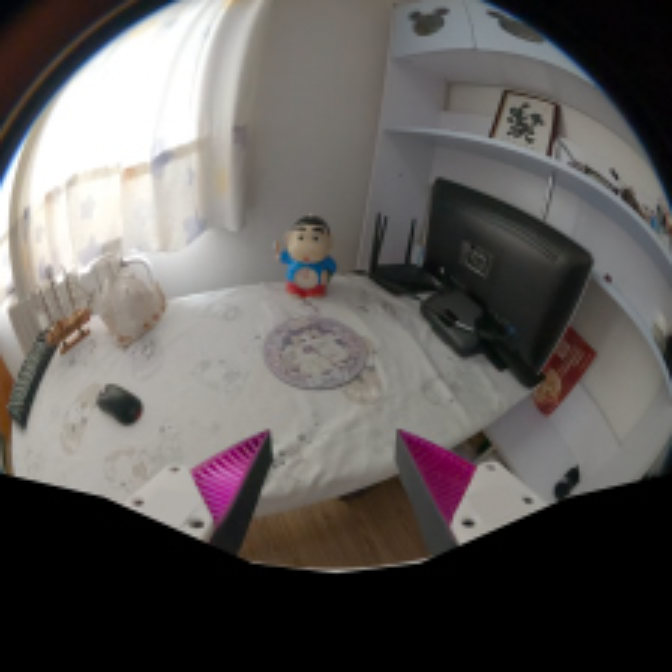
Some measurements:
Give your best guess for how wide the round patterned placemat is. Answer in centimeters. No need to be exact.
approximately 22cm
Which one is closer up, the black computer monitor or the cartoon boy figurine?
the black computer monitor
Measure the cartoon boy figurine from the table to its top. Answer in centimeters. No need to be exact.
approximately 21cm
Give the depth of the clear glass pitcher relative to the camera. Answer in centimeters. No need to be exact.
approximately 46cm
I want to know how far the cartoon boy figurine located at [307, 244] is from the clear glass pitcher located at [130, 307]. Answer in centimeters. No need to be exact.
approximately 46cm
